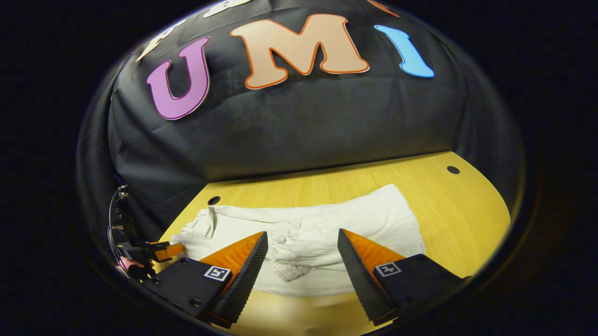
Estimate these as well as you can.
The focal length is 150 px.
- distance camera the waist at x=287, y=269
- About 7.7 inches.
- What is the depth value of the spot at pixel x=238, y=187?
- About 21.1 inches.
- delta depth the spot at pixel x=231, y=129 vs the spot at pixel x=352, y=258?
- About 12.8 inches.
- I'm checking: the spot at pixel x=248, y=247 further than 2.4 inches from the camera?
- Yes.
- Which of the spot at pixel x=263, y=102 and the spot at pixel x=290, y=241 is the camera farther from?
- The spot at pixel x=263, y=102.
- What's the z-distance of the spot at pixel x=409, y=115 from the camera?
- About 14.2 inches.
